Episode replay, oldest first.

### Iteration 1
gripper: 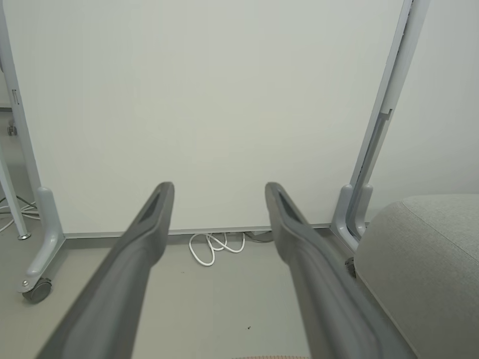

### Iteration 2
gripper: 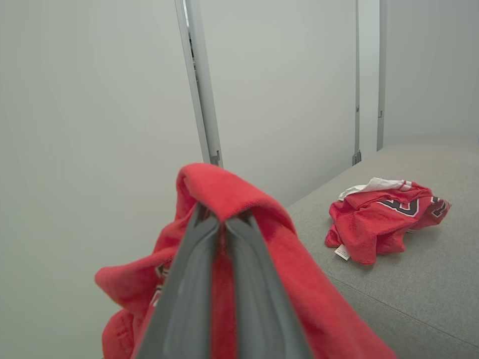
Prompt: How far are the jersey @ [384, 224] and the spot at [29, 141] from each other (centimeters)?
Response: 68 centimetres

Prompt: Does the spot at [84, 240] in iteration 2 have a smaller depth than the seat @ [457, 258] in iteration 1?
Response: No

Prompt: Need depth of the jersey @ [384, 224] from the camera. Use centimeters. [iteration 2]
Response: 43 centimetres

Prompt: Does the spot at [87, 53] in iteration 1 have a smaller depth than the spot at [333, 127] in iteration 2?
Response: Yes

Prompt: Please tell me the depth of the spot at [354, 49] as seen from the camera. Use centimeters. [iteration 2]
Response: 127 centimetres

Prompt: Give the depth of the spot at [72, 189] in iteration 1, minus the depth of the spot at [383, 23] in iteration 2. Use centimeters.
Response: -43 centimetres

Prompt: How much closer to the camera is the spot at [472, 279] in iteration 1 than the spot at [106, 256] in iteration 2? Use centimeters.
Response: 20 centimetres

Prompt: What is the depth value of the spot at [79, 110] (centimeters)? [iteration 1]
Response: 59 centimetres

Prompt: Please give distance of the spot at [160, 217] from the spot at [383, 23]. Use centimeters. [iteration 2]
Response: 129 centimetres

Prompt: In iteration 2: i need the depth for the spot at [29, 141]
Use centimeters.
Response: 45 centimetres

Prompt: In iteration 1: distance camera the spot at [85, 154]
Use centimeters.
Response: 64 centimetres

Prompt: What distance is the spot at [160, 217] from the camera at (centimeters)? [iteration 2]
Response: 69 centimetres

